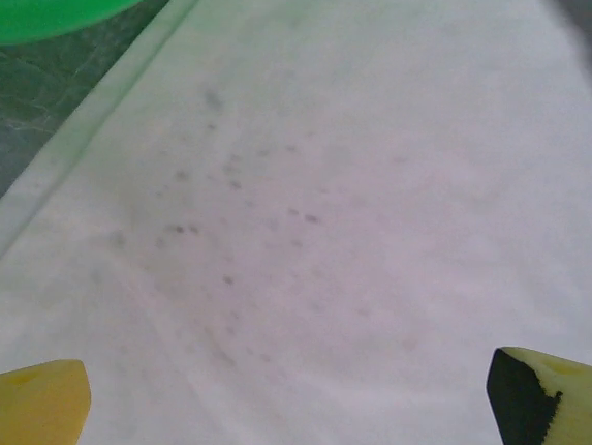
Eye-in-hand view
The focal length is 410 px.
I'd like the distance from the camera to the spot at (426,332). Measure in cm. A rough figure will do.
25 centimeters
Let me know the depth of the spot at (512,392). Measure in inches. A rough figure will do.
3 inches
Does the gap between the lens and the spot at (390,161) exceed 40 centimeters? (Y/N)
N
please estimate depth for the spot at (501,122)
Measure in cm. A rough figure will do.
25 centimeters
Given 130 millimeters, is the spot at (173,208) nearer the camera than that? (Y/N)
N
